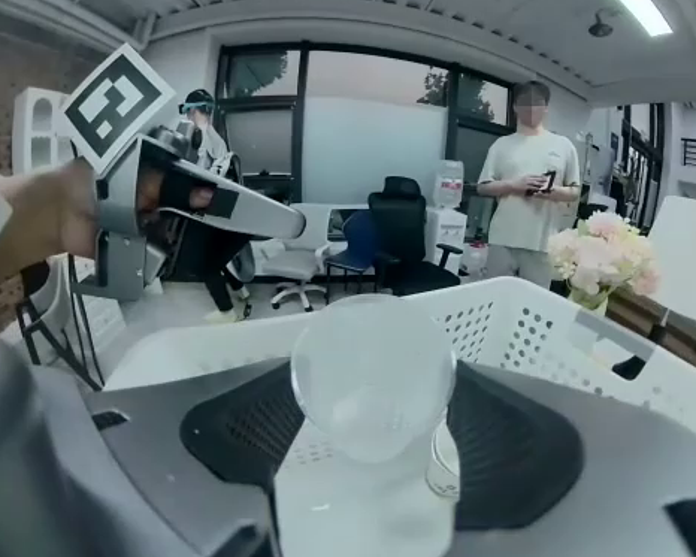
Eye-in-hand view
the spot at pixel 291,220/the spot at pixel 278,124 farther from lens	The spot at pixel 278,124
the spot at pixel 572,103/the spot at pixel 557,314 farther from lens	The spot at pixel 572,103
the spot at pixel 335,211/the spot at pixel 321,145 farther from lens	The spot at pixel 335,211
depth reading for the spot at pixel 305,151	216 centimeters
